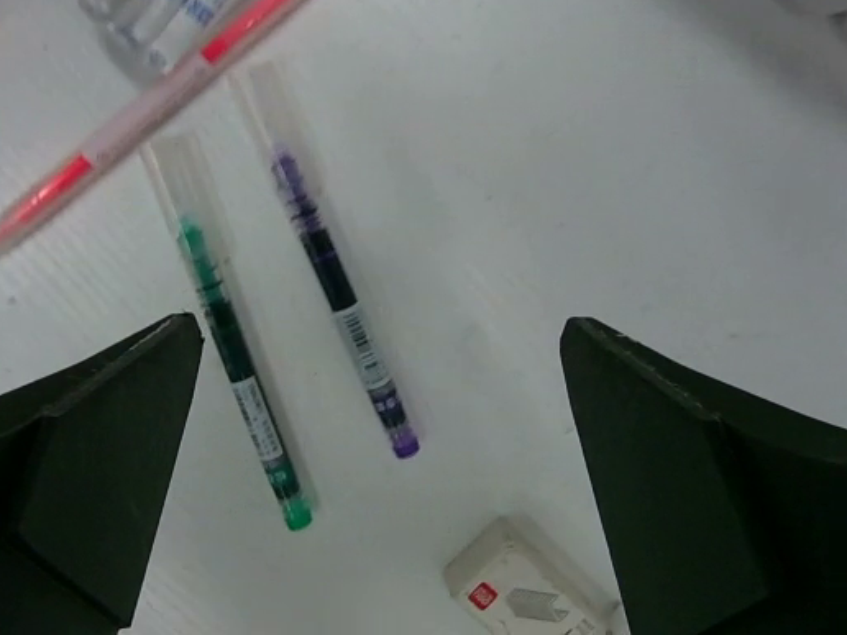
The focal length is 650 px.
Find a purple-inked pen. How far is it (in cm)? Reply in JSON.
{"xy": [268, 94], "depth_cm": 20.8}
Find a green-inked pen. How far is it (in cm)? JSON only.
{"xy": [176, 159], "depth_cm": 20.9}
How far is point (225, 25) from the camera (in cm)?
19.9
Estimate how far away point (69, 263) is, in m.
0.212
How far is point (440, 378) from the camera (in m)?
0.227
